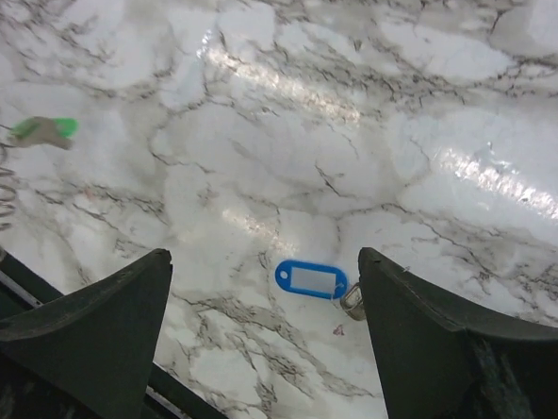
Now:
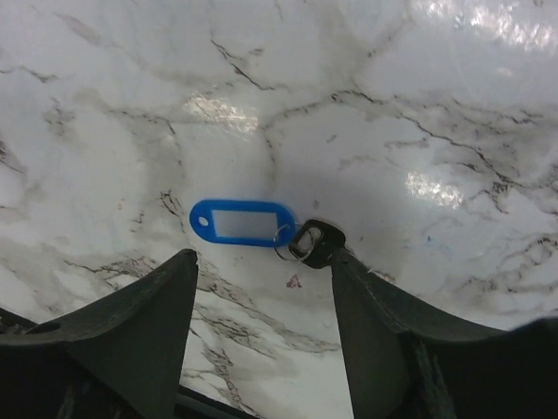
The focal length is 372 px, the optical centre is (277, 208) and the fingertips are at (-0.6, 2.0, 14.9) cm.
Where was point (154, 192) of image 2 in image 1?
[254, 250]
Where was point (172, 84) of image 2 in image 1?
[285, 185]
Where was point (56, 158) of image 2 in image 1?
[195, 219]
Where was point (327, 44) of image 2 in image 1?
[382, 176]
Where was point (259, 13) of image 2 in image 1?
[345, 155]
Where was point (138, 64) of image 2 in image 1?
[267, 171]
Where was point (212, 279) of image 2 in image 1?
[279, 321]
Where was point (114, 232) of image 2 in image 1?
[217, 275]
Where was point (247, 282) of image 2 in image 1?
[304, 326]
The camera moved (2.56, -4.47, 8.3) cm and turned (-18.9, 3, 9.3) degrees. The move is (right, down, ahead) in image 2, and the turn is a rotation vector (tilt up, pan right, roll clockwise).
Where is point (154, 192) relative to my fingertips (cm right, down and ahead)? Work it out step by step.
In image 1: (254, 250)
Lens distortion: small
Corrected for the turn = (254, 250) rotated by (18.9, -3, -9.3) degrees = (231, 131)
Parallax in x = 231 - 154 = 77 px
Pixels from centre = 231 - 277 = -46 px
Depth = (focal length × move right - pixels from centre × move ahead) / parallax = (372 × 2.56 - (-46) × 8.3) / 77 = (952.32 - (-381.8)) / 77 = 1334.12 / 77 = 17.3 cm
Right of the camera = (x - centre x) × depth / focal length = (154 - 277) × 17.3 / 372 = -5.7 cm
Down from the camera = (y - centre y) × depth / focal length = (192 - 208) × 17.3 / 372 = -0.7 cm
From the fingertips = (right, down, depth) - fingertips = (-5.7, -0.7, 17.3) - (-0.6, 2.0, 14.9) = (-5.1, -2.7, 2.4) cm
Between the fingers? no
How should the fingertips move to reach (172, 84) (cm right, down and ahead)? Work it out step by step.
In image 1: (285, 185)
Lens distortion: small
Corrected for the turn = (285, 185) rotated by (18.9, -3, -9.3) degrees = (251, 55)
Parallax in x = 251 - 172 = 79 px
Pixels from centre = 251 - 277 = -26 px
Depth = (focal length × move right - pixels from centre × move ahead) / parallax = (372 × 2.56 - (-26) × 8.3) / 79 = (952.32 - (-215.8)) / 79 = 1168.12 / 79 = 14.8 cm
Right of the camera = (x - centre x) × depth / focal length = (172 - 277) × 14.8 / 372 = -4.2 cm
Down from the camera = (y - centre y) × depth / focal length = (84 - 208) × 14.8 / 372 = -4.9 cm
From the fingertips = (right, down, depth) - fingertips = (-4.2, -4.9, 14.8) - (-0.6, 2.0, 14.9) = (-3.6, -6.9, -0.1) cm
Between the fingers? no
